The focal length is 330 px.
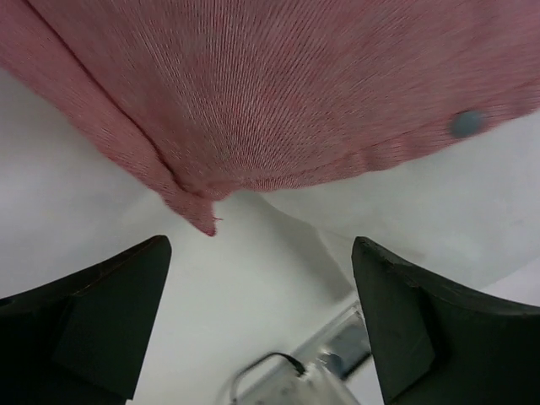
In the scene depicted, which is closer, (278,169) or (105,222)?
(278,169)

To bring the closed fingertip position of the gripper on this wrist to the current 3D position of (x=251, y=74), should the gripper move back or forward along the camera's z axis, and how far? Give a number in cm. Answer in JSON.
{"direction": "back", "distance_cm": 3.5}

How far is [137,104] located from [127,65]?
0.57 inches

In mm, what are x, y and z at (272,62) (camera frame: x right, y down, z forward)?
(0, -49, 112)

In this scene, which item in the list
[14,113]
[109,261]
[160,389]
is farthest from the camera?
[160,389]

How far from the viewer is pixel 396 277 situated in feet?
0.315

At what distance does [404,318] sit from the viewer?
0.301 ft

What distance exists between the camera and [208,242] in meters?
0.297

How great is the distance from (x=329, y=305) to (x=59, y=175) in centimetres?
31.1

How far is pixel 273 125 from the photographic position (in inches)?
4.96

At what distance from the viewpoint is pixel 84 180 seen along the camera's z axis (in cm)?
23.4

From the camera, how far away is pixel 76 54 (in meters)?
0.112

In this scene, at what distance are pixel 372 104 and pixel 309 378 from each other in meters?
0.362

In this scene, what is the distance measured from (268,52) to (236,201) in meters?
0.191

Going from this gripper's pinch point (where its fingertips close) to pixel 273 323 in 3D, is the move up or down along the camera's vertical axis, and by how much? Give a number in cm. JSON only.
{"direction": "down", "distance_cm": 11.4}

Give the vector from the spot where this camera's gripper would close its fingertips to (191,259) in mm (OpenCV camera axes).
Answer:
(-66, 31, 146)

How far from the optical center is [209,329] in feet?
1.094

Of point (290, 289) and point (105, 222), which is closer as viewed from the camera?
point (105, 222)

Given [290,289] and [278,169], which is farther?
[290,289]

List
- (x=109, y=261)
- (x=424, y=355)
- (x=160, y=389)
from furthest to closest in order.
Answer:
(x=160, y=389), (x=109, y=261), (x=424, y=355)

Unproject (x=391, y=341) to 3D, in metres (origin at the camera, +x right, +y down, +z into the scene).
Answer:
(0.037, 0.042, 0.103)

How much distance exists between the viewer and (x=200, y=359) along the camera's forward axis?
34.2 centimetres

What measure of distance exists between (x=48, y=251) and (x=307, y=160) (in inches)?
8.41

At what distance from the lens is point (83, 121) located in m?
0.119

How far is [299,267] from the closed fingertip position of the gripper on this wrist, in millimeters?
215

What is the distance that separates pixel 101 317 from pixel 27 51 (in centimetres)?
8.8

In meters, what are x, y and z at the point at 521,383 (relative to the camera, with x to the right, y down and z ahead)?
(0.041, 0.029, 0.054)
